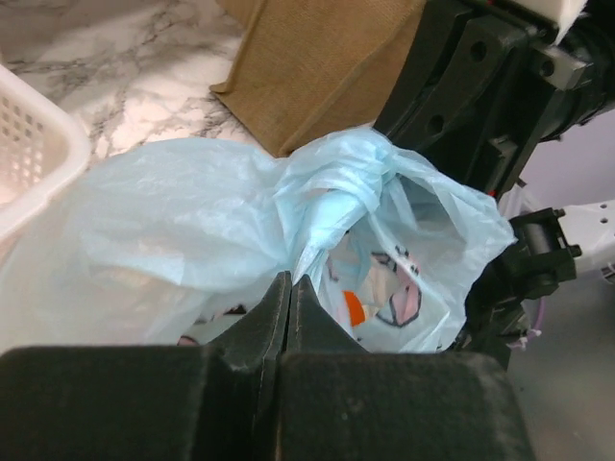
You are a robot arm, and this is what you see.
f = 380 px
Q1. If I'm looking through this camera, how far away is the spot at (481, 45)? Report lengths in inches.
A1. 6 in.

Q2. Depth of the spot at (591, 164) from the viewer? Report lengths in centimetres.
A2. 64 cm.

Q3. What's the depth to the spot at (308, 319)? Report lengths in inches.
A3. 4 in.

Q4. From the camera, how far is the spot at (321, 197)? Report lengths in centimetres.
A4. 15 cm.

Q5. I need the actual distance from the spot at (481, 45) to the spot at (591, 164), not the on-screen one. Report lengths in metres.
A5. 0.65 m.

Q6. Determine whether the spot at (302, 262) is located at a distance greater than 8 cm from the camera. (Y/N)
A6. Y.

